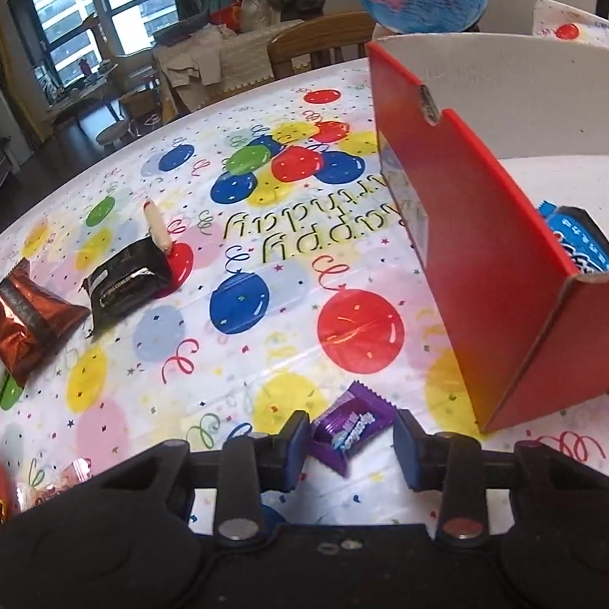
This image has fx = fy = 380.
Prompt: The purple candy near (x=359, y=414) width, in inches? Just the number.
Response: 0.9

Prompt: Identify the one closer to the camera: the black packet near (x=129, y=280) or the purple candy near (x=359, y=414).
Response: purple candy

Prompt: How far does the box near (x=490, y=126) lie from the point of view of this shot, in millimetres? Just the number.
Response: 247

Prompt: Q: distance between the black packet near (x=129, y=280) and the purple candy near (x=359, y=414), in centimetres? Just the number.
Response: 17.1

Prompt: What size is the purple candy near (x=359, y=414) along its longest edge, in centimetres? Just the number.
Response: 3.9

